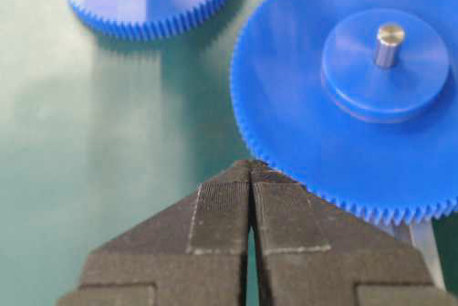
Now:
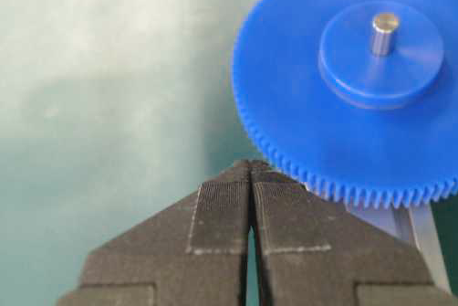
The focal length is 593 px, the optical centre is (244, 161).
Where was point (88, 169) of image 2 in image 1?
[80, 173]
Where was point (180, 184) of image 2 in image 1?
[175, 192]
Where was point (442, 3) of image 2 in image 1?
[447, 12]
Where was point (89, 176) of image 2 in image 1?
[82, 181]
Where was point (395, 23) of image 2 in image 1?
[401, 36]
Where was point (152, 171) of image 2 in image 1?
[147, 177]
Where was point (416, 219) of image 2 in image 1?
[416, 235]
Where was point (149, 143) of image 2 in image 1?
[144, 148]
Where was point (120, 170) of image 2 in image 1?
[114, 175]
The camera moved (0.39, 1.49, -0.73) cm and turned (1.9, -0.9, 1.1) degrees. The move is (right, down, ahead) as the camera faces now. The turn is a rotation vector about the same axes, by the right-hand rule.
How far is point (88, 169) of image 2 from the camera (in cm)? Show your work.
In image 1: (80, 173)
Lens distortion: small
Corrected for the turn = (80, 173) rotated by (-1.9, 0.9, -1.1) degrees = (90, 196)
Disparity in y = 196 − 169 = 27 px
Pixels from centre = 196 − 161 = 35 px
Depth = (focal length × move down − pixels from centre × move ahead) / disparity = (593 × 1.49 − 35 × (-0.73)) / 27 = (883.57 − (-25.55)) / 27 = 909.12 / 27 = 33.7 cm
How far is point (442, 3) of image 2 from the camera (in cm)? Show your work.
In image 1: (447, 12)
Lens distortion: small
Corrected for the turn = (447, 12) rotated by (-1.9, 0.9, -1.1) degrees = (453, 28)
Disparity in y = 28 − 3 = 25 px
Pixels from centre = 28 − 161 = -133 px
Depth = (focal length × move down − pixels from centre × move ahead) / disparity = (593 × 1.49 − (-133) × (-0.73)) / 25 = (883.57 − 97.09) / 25 = 786.48 / 25 = 31.5 cm
